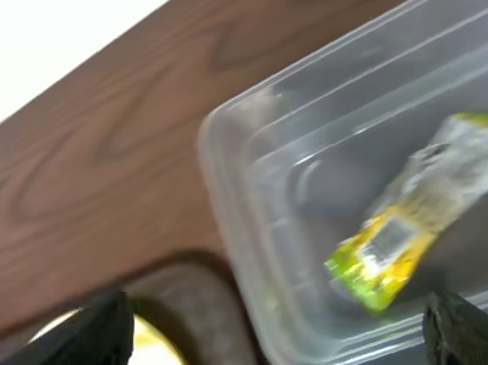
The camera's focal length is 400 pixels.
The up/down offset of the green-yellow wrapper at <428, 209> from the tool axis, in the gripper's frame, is 0.03 m down.
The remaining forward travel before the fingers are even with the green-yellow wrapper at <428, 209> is 0.11 m.
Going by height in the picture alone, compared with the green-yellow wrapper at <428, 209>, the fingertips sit lower.
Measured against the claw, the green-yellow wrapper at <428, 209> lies right.
